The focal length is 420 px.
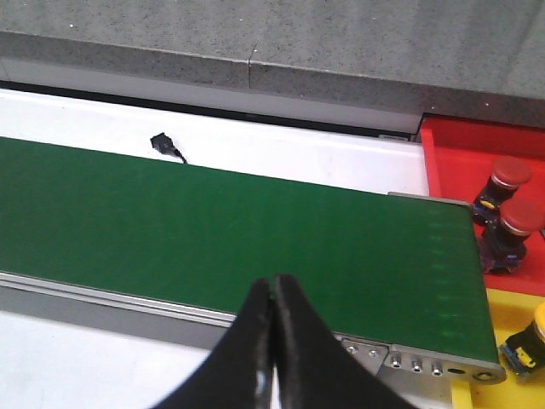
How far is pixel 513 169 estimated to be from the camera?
1.362 feet

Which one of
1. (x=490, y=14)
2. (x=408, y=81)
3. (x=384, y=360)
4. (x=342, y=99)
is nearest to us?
(x=384, y=360)

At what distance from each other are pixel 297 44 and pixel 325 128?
11.5cm

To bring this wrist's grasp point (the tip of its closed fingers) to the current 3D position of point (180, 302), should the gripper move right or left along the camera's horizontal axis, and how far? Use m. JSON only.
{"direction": "left", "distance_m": 0.069}

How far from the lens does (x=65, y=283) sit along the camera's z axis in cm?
32.3

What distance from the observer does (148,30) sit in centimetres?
55.5

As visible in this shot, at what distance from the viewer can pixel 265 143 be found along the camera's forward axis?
0.554m

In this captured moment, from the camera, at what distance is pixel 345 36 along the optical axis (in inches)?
21.98

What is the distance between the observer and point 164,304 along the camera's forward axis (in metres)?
0.315

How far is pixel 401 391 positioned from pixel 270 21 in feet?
1.562

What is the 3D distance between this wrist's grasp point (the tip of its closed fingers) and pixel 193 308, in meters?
0.212

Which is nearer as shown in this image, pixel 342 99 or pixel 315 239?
pixel 315 239

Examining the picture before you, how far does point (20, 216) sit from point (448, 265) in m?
0.363

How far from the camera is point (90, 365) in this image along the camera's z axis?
1.149ft

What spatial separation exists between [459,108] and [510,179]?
0.412 ft

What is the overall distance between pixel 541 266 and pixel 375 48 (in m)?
0.313

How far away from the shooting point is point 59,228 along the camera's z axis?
14.09 inches

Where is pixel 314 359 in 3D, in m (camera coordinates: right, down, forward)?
(0.008, 0.029, 0.073)

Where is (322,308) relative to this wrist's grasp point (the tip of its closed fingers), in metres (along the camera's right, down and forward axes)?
(0.036, 0.053, 0.198)

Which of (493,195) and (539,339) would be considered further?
(493,195)

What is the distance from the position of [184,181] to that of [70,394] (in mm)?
198

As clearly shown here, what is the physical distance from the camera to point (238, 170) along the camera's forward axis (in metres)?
0.517

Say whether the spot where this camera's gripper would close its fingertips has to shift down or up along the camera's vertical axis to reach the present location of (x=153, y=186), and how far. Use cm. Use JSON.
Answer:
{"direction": "up", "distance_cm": 4.0}

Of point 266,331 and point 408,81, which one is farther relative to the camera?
point 408,81

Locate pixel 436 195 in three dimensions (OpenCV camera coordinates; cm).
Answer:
(17.9, 0.1, 45.3)

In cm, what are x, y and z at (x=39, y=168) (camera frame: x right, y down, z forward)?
(-22.1, -2.5, 40.6)

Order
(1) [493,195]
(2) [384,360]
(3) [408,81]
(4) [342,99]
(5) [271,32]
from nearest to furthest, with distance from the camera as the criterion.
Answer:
(2) [384,360], (1) [493,195], (3) [408,81], (4) [342,99], (5) [271,32]
